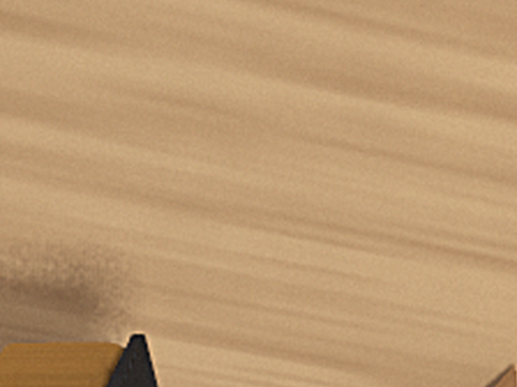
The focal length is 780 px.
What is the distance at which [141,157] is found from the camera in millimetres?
104

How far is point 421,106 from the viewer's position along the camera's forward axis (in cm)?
9.3

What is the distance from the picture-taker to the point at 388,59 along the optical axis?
91 mm

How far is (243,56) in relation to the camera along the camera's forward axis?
0.09 m

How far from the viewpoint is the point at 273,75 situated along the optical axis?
0.311 feet

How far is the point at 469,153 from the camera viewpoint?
0.09 metres

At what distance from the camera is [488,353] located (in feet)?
0.36
